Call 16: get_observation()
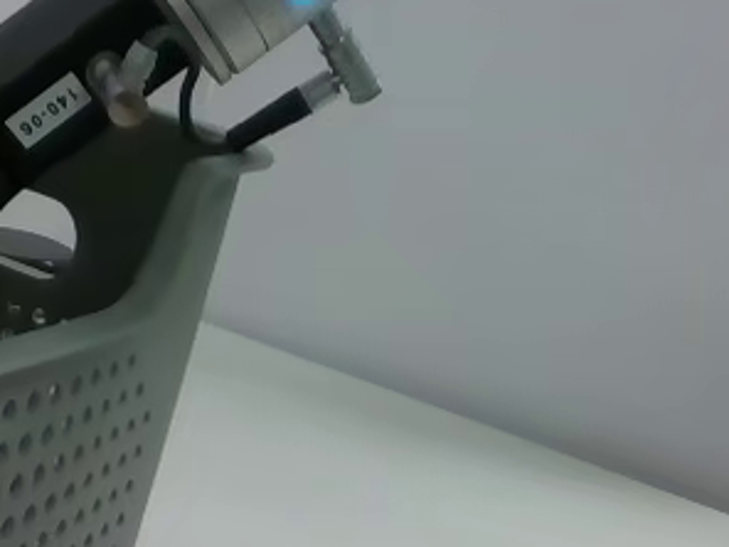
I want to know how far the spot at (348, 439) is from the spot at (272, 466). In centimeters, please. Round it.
~8 cm.
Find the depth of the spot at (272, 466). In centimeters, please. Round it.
~74 cm.
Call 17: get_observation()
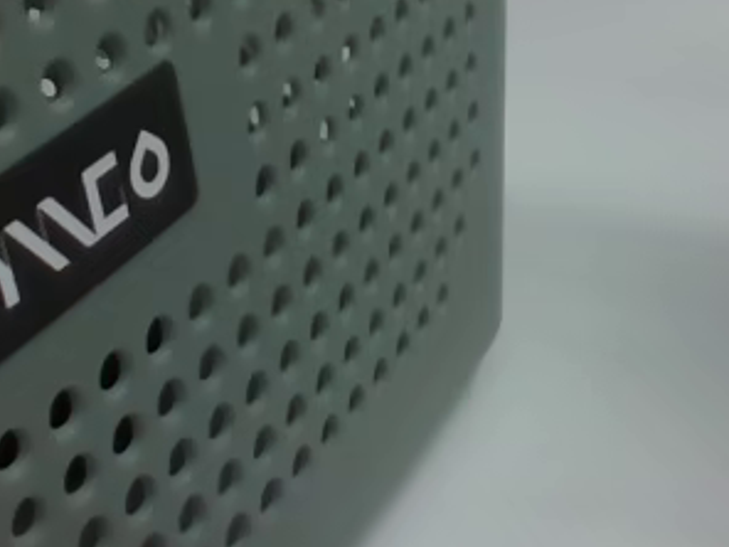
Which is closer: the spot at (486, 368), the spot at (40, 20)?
The spot at (40, 20).
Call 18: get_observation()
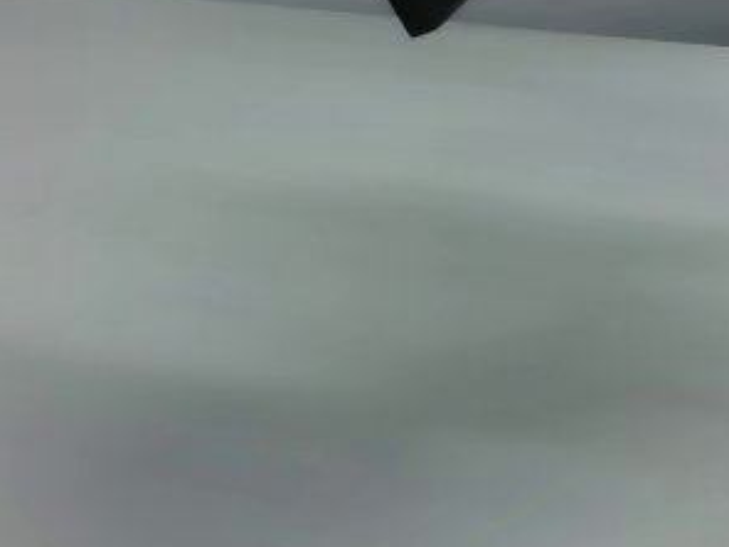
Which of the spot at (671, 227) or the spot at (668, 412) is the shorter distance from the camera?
The spot at (668, 412).
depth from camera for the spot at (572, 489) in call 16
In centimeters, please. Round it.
~83 cm.
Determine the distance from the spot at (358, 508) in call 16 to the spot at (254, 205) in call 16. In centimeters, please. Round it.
~29 cm.
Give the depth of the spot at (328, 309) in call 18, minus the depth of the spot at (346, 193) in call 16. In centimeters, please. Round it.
-53 cm.
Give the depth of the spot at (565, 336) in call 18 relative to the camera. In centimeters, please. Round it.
~40 cm.
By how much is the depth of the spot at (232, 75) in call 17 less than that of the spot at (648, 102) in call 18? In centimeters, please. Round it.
40 cm.
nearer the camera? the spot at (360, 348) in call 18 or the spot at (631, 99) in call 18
The spot at (360, 348) in call 18.
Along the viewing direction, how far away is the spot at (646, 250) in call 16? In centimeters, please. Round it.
~89 cm.
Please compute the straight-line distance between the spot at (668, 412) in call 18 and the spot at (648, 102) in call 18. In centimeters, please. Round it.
~28 cm.
